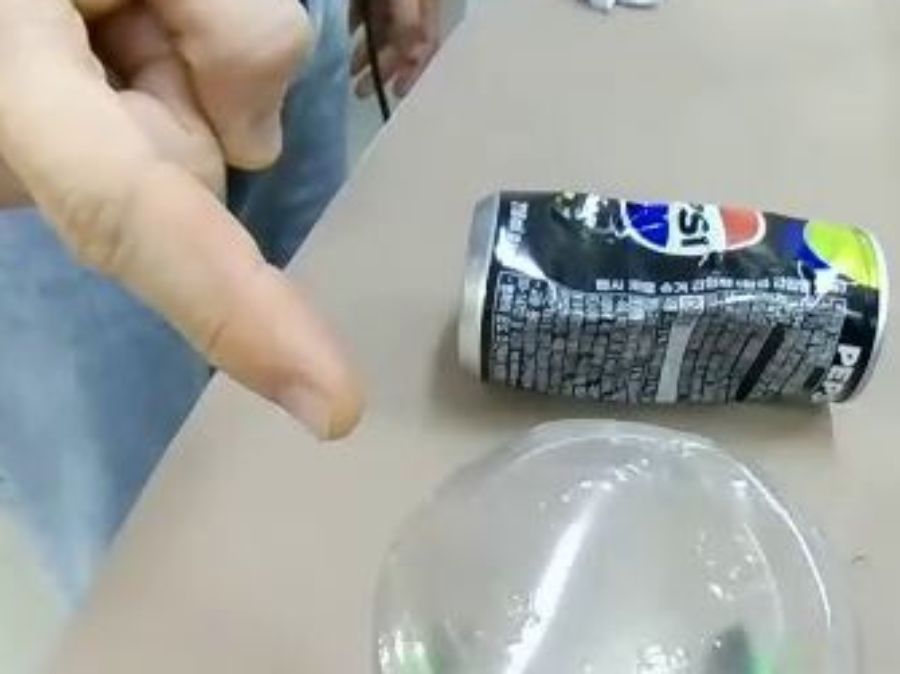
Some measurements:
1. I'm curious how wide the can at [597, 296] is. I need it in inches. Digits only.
2.1
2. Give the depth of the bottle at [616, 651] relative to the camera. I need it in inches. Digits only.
4.5
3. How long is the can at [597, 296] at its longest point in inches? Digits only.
4.4
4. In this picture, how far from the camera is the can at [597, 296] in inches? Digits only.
9.5
